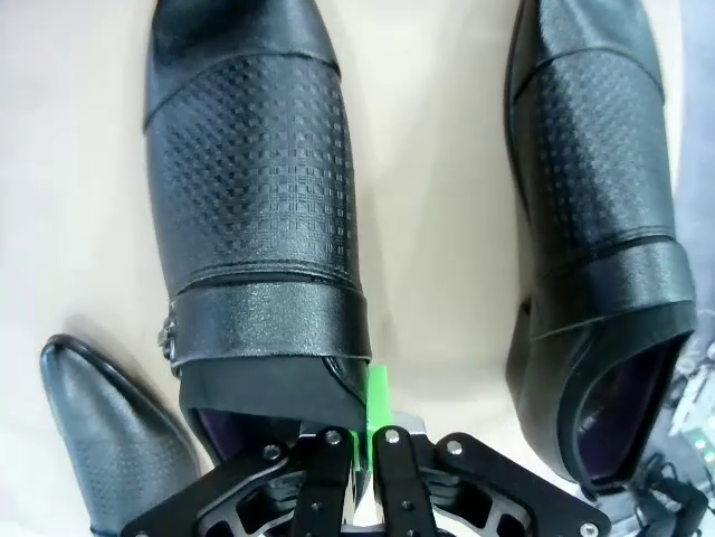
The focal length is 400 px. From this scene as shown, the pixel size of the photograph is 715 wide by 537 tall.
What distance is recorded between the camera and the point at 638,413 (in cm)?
16.2

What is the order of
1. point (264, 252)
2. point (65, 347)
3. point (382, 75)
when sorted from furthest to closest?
point (65, 347) > point (382, 75) > point (264, 252)

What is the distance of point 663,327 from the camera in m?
0.113

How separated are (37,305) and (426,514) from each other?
0.844 feet

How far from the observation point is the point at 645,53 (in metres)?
0.127

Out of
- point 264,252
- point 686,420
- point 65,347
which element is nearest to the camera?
point 264,252

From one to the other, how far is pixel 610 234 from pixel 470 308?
0.098 meters

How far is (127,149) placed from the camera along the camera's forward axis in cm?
16.7

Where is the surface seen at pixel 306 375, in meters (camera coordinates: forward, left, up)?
(0.108, 0.014, -0.027)

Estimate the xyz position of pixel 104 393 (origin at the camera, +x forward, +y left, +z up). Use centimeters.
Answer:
(20.2, 15.2, -7.1)

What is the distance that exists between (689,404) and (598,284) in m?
2.350

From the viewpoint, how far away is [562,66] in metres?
0.127

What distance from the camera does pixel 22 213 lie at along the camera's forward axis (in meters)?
0.175

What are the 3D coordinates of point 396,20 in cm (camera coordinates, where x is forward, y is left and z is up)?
(15.0, -1.6, 10.9)

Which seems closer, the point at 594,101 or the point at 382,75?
the point at 594,101

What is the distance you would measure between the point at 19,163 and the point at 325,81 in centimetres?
17.9

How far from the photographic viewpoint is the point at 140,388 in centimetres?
23.3

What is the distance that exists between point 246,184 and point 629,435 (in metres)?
0.211

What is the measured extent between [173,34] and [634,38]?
0.189m

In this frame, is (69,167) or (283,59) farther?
(69,167)

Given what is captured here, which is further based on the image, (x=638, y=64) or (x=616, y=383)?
(x=616, y=383)

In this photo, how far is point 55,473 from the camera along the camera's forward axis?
28.9 cm

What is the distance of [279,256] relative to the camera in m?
0.113
